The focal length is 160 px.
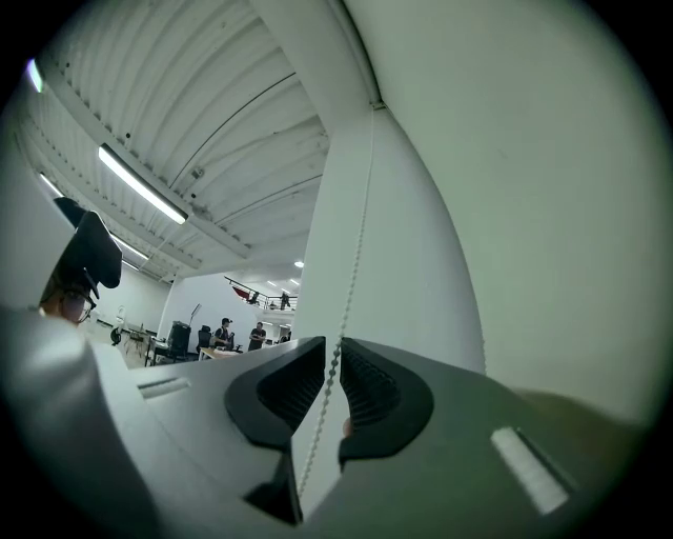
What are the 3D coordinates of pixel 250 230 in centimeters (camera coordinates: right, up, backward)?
(-103.2, 40.4, -175.7)

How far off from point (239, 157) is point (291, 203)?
59.2 cm

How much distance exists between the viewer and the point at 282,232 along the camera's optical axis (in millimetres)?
1770

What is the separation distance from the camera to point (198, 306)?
3.193 m

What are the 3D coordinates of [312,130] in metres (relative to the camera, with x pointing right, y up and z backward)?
(-0.144, 0.818, -0.797)

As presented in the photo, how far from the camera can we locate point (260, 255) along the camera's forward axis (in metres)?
2.020

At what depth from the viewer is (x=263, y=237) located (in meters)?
1.880

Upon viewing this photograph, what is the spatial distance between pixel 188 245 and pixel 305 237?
2.236 m

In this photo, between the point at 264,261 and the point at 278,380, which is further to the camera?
the point at 264,261

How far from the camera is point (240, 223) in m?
1.664

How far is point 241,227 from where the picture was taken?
173.2 centimetres

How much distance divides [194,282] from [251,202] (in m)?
3.455

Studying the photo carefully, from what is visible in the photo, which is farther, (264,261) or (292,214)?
(264,261)

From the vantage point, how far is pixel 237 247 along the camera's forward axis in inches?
76.72

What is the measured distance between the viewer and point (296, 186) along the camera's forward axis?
3.982 ft

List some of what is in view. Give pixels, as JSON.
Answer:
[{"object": "chain", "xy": [334, 362]}]

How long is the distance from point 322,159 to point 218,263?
2.415 metres

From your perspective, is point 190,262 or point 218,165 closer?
point 218,165
